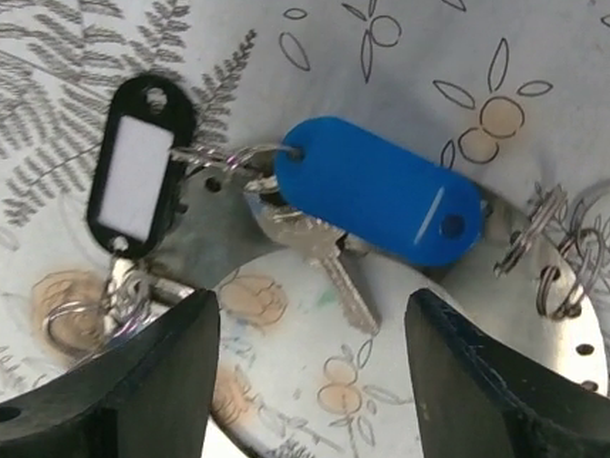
the black key tag width across = 2.2 cm
straight-line distance the blue key @ column 356, row 181 to the black key tag @ column 151, row 113 = 5.5 cm
the black key tag long side = 4.9 cm
